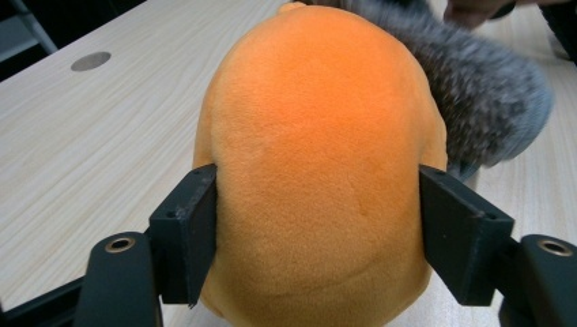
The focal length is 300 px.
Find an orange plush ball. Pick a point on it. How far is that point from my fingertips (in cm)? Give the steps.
Where the fingertips would meet: at (313, 183), depth ≈ 11.4 cm
Orange plush ball: at (316, 157), depth ≈ 7.8 cm
Ahead = object depth − fingertip depth = 7.8 − 11.4 = -3.6 cm
Right of the fingertips ≈ -0.2 cm
Down from the fingertips ≈ -0.9 cm
Distance = √(ahead² + right² + down²) = √((-3.6)² + (-0.2)² + (-0.9)²) = 3.7 cm
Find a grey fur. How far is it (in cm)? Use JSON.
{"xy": [476, 87], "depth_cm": 13.3}
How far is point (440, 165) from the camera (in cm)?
10.2
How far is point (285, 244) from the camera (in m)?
0.077
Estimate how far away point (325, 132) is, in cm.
7.9
